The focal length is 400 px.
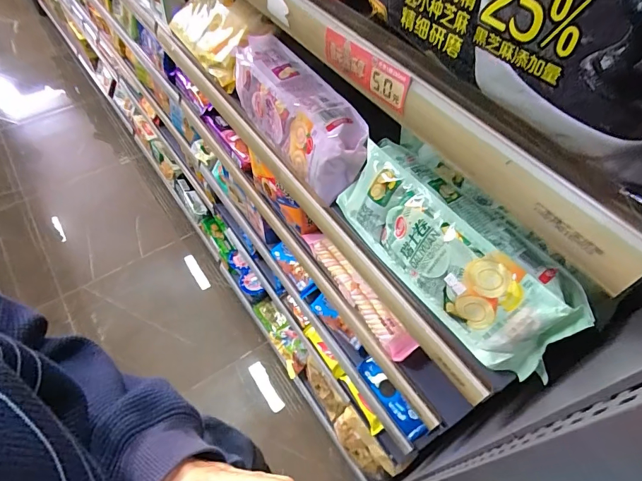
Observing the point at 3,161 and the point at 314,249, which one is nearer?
the point at 314,249

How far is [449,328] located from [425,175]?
163 millimetres

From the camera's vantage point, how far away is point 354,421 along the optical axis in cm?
93.1

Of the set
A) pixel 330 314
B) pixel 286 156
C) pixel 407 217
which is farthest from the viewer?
pixel 330 314

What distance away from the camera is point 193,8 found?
67.2 cm

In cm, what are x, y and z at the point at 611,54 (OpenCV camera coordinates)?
(12.1, -7.7, 16.4)

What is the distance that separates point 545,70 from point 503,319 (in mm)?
241

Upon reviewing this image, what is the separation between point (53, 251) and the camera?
164.2cm

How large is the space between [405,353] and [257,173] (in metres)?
0.395

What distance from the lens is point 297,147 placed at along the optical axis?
0.509 meters

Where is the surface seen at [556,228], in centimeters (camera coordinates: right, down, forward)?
(13.6, -0.7, 22.8)

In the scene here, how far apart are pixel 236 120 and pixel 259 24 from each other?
0.493ft

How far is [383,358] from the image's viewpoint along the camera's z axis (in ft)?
1.955

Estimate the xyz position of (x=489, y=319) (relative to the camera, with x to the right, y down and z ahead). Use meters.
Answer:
(0.160, 0.075, 0.377)

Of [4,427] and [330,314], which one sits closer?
[4,427]

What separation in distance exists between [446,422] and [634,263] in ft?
1.341

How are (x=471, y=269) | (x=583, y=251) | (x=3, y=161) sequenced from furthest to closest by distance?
(x=3, y=161) > (x=471, y=269) > (x=583, y=251)

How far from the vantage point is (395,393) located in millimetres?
715

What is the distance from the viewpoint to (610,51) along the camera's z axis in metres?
0.164

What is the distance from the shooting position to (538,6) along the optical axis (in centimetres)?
17.7

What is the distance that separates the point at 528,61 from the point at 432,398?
0.484 meters

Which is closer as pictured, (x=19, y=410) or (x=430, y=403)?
(x=19, y=410)

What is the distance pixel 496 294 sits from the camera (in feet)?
1.186
